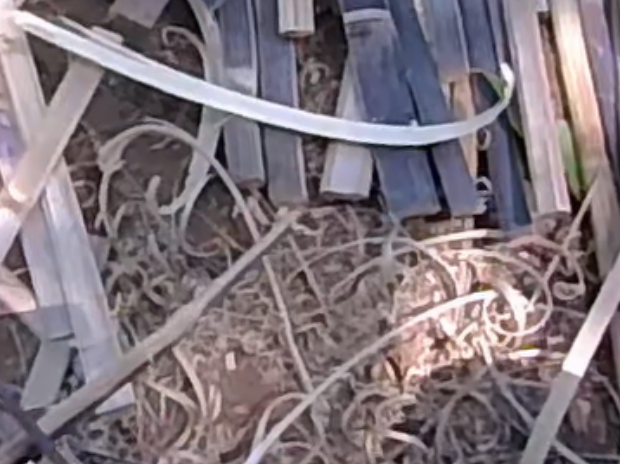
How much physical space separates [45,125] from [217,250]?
177mm

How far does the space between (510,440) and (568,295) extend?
0.123m

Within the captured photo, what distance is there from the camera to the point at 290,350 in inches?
32.19

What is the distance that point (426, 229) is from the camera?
86.2 centimetres

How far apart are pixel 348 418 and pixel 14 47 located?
427mm

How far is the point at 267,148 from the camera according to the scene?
853 mm

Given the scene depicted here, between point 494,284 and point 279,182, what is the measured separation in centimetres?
18.9

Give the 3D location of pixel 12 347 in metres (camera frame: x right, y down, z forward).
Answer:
(-0.237, 0.092, 0.845)

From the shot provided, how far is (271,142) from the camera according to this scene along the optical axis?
2.809 feet

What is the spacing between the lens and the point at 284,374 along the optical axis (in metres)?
0.822

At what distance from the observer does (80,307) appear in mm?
800

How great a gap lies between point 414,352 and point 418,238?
98mm

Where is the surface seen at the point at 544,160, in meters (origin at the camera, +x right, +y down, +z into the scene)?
(0.177, -0.054, 0.791)

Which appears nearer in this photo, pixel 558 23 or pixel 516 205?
pixel 516 205

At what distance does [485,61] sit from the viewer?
0.866m

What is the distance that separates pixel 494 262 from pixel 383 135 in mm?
136

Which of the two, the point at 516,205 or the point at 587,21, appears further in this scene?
the point at 587,21

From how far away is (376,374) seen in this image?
81.7cm

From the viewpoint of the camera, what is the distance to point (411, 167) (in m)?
0.836

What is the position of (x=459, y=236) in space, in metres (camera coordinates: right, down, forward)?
(0.121, 0.004, 0.851)
